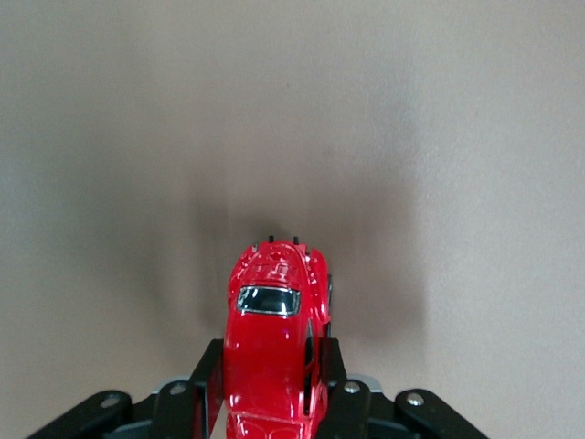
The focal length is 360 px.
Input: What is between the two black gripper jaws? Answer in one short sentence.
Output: A red toy car is between the two black gripper jaws.
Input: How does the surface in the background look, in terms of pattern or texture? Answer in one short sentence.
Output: It is a plain, pale greyish surface with soft, blurry shadows on it.
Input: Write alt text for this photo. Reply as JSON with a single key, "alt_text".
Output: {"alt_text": "A shiny red toy car held between black gripper jaws against a plain, pale surface."}
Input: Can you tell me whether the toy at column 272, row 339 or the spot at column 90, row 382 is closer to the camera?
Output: The nearer one is the toy at column 272, row 339.
